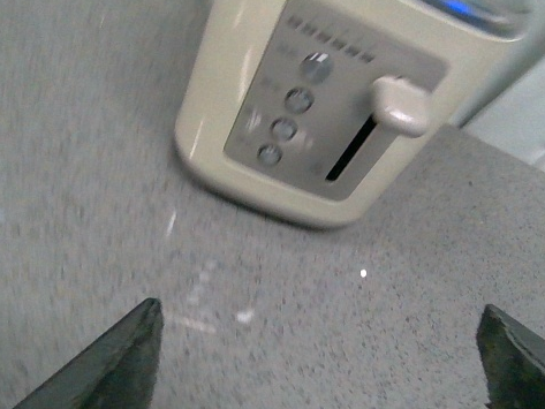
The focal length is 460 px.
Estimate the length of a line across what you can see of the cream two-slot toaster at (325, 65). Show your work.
Physical span ≈ 13.8 cm
Opposite edges: (205, 30), (458, 105)
Span in pixels = √((458 - 205)² + (105 - 30)²) = 264 px
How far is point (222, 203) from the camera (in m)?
0.320
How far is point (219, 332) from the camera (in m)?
0.263
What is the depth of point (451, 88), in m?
0.225
